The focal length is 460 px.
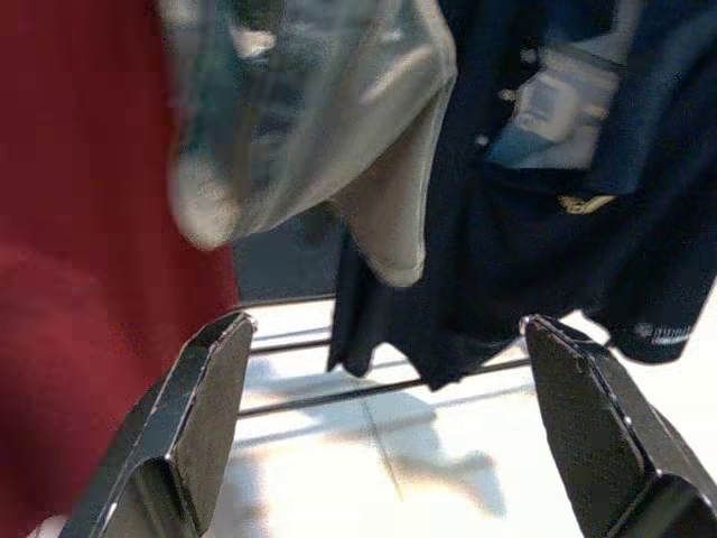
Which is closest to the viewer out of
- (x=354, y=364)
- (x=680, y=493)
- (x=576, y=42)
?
(x=680, y=493)

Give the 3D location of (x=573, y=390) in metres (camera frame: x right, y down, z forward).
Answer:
(0.040, 0.024, 0.086)

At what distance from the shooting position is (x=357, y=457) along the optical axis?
82.8 centimetres

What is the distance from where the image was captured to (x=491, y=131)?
0.456 meters

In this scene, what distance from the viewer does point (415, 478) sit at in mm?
817

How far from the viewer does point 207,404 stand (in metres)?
0.078

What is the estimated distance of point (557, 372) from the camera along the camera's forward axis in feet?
0.307

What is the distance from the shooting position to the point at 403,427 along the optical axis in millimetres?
880

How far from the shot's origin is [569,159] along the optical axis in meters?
0.439

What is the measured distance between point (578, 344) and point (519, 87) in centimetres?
38.9

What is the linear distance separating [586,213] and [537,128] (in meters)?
0.114

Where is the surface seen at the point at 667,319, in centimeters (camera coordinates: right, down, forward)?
(33.5, 6.2, 49.9)

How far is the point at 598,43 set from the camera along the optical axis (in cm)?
37.6

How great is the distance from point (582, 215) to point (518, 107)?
14.2 centimetres

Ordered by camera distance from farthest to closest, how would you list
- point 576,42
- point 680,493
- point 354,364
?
point 354,364 → point 576,42 → point 680,493

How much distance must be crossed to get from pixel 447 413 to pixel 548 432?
870mm

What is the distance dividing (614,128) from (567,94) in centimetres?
5.2

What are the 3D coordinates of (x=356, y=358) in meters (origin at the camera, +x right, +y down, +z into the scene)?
(-0.007, 0.139, 0.675)

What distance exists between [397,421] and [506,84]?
26.06 inches

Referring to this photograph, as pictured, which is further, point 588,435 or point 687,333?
point 687,333

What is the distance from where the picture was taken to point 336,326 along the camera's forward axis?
25.70 inches

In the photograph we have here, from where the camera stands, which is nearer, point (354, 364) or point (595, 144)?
point (595, 144)

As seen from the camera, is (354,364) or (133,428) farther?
(354,364)
